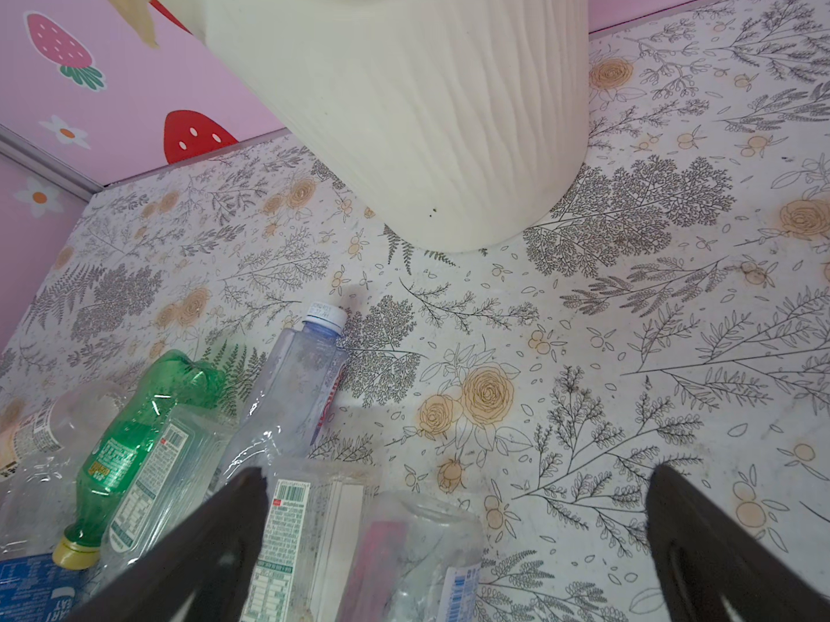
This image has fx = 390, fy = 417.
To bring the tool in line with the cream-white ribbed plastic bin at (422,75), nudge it left.
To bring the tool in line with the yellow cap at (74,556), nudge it left.
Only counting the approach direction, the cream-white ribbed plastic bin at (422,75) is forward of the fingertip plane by 0.15 m.
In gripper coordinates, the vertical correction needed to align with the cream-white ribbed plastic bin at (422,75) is 0.08 m up.
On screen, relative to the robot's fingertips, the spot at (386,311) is higher.
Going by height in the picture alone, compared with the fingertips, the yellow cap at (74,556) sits lower.
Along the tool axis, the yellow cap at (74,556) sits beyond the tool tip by 0.12 m.
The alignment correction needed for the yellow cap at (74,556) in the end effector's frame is 0.29 m left and 0.24 m down.
